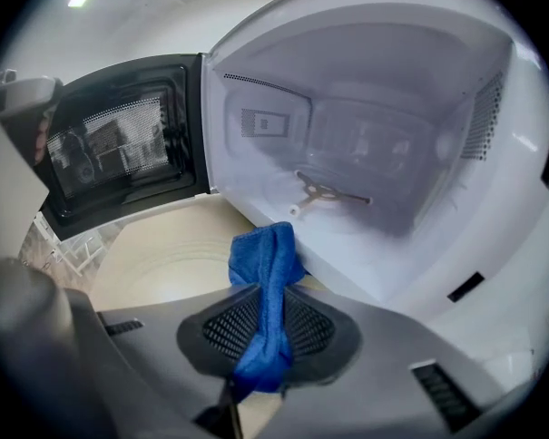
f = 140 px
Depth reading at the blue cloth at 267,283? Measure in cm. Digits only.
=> 10.4
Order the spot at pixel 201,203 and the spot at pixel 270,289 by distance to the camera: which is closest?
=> spot at pixel 270,289
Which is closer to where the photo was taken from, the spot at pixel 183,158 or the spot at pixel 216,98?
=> spot at pixel 216,98
